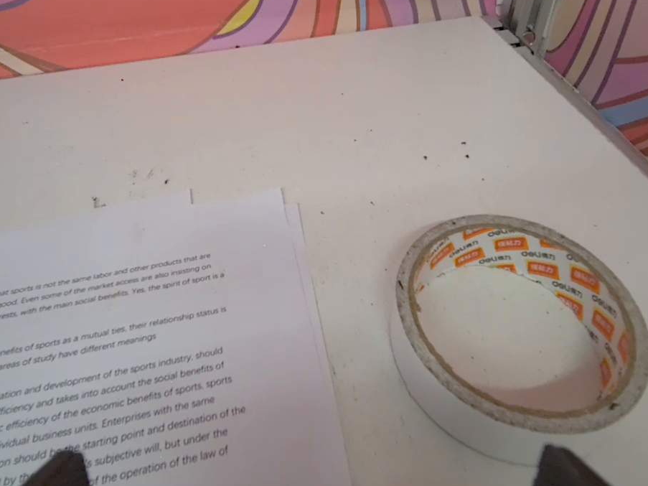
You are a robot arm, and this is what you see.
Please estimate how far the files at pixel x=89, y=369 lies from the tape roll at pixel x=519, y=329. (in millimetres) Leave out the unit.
180

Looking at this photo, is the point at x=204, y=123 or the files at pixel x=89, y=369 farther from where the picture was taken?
point at x=204, y=123

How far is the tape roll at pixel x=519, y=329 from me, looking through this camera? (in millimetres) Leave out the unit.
210

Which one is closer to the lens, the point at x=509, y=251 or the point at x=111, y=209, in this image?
point at x=509, y=251

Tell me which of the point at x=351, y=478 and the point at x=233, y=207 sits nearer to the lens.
point at x=351, y=478

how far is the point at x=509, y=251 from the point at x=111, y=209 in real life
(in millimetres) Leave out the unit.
205

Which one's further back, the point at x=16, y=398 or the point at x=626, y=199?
point at x=626, y=199

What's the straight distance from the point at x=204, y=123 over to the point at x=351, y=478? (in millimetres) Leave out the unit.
221

